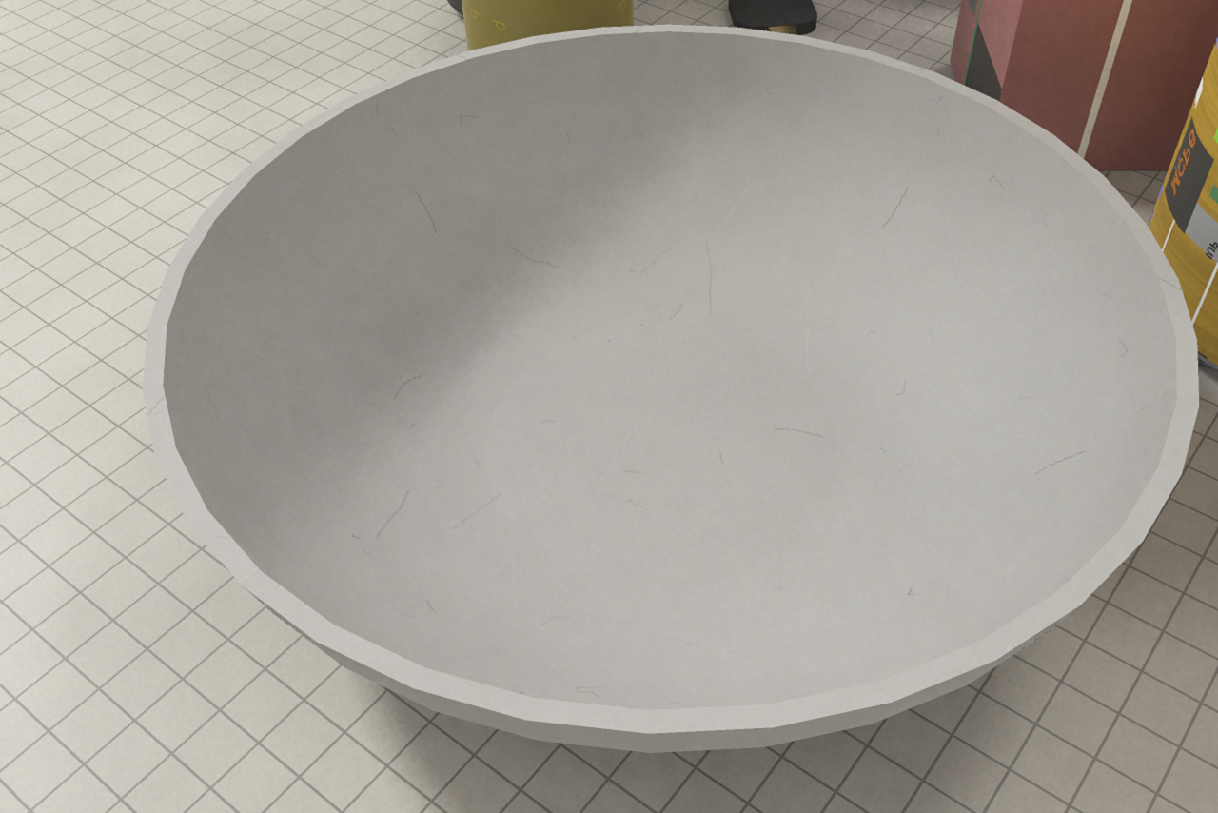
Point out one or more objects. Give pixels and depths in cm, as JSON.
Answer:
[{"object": "bowl", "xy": [671, 385], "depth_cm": 23.2}]

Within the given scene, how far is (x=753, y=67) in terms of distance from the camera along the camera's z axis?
0.249m

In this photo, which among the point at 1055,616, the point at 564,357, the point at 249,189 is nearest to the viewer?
the point at 1055,616

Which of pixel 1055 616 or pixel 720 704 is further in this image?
pixel 720 704

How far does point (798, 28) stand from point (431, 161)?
136 mm

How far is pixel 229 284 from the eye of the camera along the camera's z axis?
20.9cm

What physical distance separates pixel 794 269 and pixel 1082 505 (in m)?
0.087

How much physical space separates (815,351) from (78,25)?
0.248 m

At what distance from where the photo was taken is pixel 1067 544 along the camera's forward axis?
173mm

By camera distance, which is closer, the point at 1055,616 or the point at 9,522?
the point at 1055,616

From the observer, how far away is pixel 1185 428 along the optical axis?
0.166 meters

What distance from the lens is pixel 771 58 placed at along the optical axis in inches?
9.71

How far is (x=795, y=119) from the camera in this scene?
0.819ft

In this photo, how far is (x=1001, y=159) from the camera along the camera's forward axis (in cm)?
22.5

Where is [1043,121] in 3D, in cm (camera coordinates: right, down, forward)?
(10.0, -6.6, 27.5)

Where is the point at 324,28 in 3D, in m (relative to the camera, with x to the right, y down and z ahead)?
(-0.082, -0.109, 0.343)

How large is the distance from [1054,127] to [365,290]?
0.162 meters

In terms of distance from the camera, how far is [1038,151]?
0.218 metres
